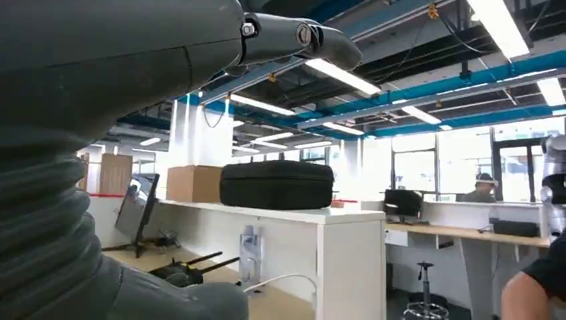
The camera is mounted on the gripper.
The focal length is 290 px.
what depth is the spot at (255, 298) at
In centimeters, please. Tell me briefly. The camera is 77.4 cm from the spot at (255, 298).
